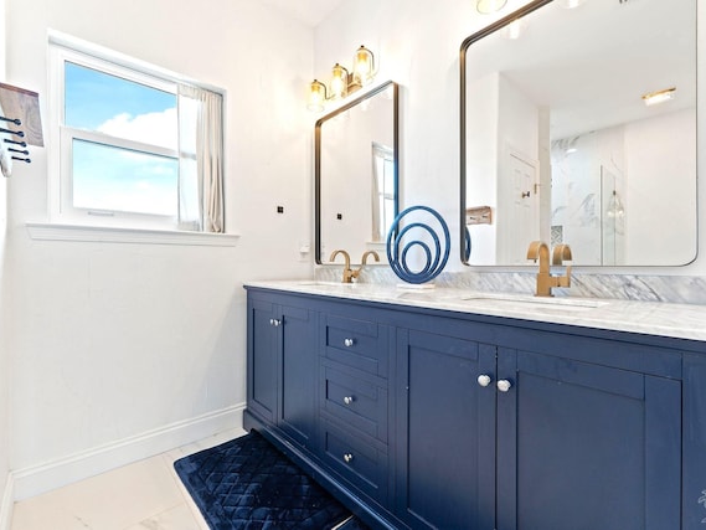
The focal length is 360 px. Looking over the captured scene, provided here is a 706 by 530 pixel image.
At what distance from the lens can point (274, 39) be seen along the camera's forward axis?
98.5 inches

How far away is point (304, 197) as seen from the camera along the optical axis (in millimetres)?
2658

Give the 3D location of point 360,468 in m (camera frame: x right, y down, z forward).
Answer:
(0.03, 0.81, 1.45)

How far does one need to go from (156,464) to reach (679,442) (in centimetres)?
217

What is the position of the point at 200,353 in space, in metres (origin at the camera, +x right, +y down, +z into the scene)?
(-0.90, 0.52, 2.19)

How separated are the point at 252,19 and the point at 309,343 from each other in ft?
6.94

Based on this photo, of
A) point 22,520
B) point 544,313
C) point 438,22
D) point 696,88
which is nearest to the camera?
point 544,313

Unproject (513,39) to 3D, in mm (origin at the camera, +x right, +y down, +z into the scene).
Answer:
(721, -1015, 1599)

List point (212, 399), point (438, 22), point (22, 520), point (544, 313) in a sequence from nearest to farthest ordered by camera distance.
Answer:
point (544, 313) < point (22, 520) < point (438, 22) < point (212, 399)

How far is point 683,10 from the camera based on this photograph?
115cm

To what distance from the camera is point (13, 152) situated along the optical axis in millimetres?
1409

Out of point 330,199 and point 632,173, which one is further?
point 330,199

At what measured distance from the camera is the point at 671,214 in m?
1.18

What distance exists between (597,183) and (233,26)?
227 centimetres

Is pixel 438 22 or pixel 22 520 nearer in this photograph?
pixel 22 520

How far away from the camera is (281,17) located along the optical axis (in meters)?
2.53

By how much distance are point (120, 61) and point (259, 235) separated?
3.80ft

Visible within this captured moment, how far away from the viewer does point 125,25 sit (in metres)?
1.94

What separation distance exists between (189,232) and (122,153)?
1.75 feet

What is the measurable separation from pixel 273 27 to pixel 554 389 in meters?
2.71

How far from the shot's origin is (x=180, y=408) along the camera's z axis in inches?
83.5

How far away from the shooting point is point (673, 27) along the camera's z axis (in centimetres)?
117

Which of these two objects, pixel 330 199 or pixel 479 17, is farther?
pixel 330 199
